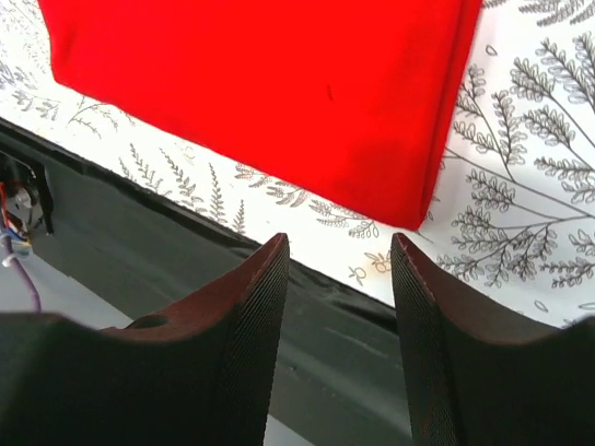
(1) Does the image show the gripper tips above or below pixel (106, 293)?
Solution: above
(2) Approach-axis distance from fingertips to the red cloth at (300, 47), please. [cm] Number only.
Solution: 7
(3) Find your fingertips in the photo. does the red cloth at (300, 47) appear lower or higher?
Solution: higher
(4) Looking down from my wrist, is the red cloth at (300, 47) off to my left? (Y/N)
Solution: Y
